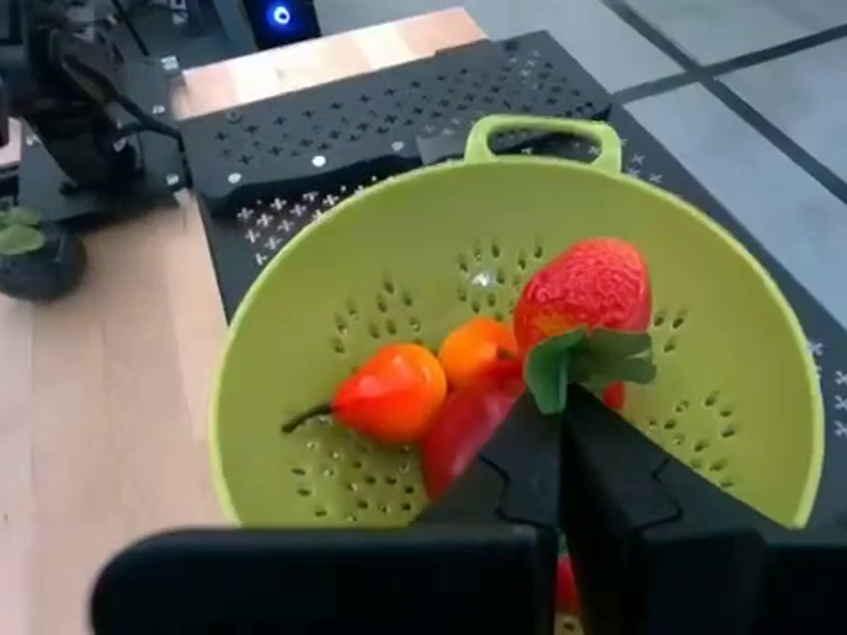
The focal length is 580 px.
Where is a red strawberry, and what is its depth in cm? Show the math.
Location: (588, 290)
Edges: (518, 302), (648, 279)
Apparent size = √((648 − 518)² + (302 − 279)²) = 132 px
Physical size ≈ 2.5 cm
Depth = focal length × physical size / apparent size = 580 × 2.5 / 132 = 11.0 cm
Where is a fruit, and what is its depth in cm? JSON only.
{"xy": [481, 344], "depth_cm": 18.7}
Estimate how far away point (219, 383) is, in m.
0.14
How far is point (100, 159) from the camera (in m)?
0.46
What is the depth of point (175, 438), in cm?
37.2
